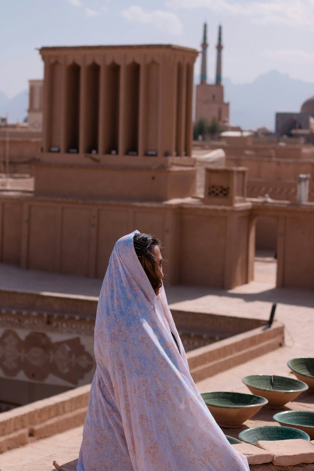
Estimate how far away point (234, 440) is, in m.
5.223
